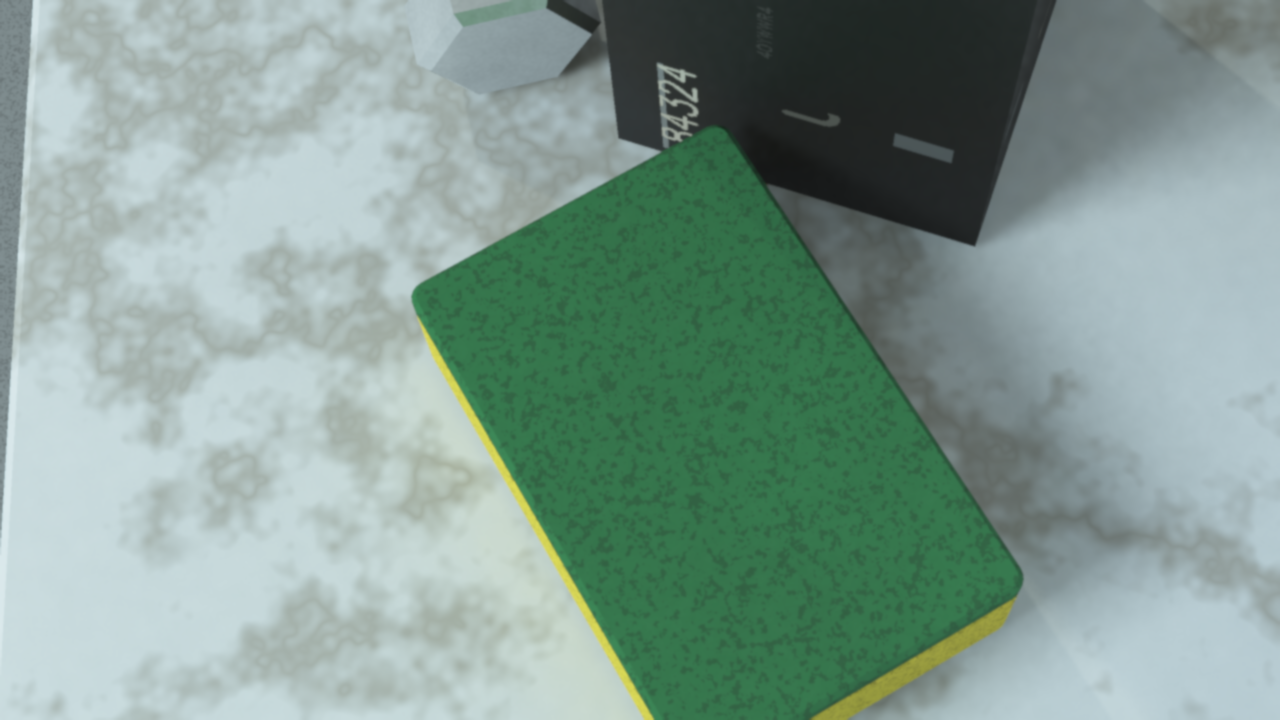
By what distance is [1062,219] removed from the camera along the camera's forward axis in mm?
421

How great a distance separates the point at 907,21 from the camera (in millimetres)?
350

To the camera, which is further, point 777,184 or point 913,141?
point 777,184

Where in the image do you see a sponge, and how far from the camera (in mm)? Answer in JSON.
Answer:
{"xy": [715, 448], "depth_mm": 377}

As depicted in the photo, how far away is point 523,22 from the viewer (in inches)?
16.18

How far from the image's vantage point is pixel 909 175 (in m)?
0.400

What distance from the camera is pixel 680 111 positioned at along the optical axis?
0.409 m

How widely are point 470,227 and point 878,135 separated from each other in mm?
84

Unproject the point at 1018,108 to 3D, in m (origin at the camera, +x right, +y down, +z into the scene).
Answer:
(0.070, -0.047, 0.411)

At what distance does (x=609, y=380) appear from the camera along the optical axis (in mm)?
382

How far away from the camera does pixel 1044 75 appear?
1.415ft

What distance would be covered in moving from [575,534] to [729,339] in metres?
0.044

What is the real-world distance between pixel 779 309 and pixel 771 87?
0.039 m

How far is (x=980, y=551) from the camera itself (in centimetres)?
36.9

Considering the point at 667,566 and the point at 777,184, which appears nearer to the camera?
the point at 667,566

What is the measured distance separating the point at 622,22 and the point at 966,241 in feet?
0.267

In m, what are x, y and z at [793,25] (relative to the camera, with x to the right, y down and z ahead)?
(0.025, -0.055, 0.364)
